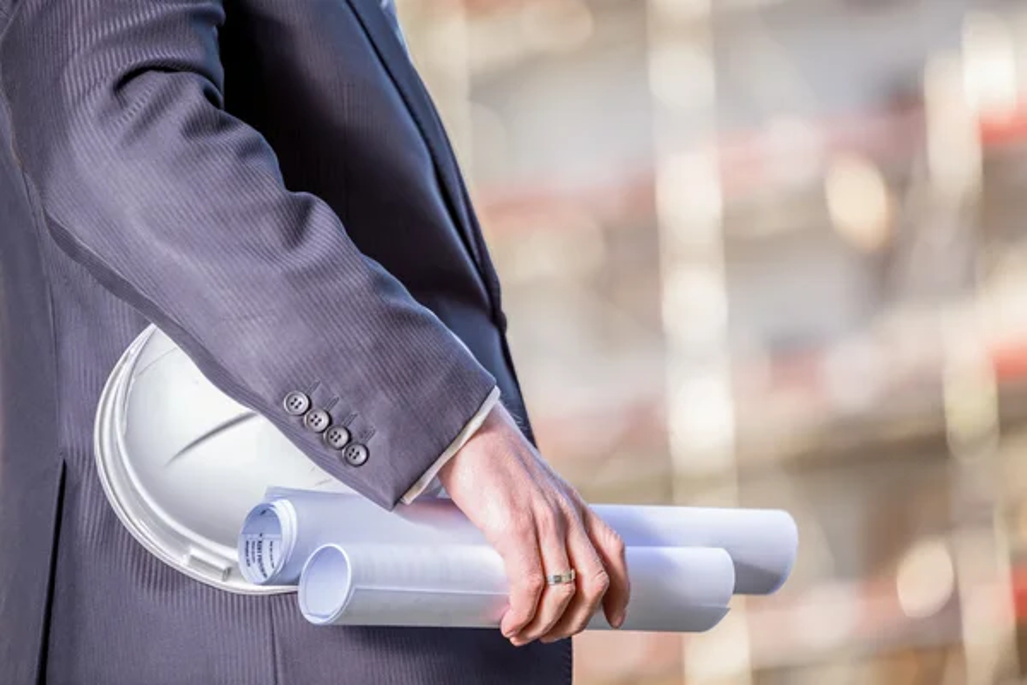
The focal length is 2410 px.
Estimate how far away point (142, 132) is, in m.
1.800
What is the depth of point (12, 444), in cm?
203.4
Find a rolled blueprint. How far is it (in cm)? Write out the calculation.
Position in the image: (444, 521)
Edge pixels: (243, 526), (793, 542)
Apparent size = sqrt((793 - 243)^2 + (542 - 526)^2) = 550 px
Real size: about 40.9 cm
Depth = focal length * real size / apparent size = 2410 * 40.9 / 550 = 179.2 cm
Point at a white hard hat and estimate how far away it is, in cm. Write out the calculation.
Position in the image: (190, 463)
Edge pixels: (122, 357), (273, 593)
Apparent size = sqrt((273 - 122)^2 + (593 - 357)^2) = 280 px
Real size: about 22.0 cm
Depth = focal length * real size / apparent size = 2410 * 22.0 / 280 = 189.4 cm
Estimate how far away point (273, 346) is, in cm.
176.7
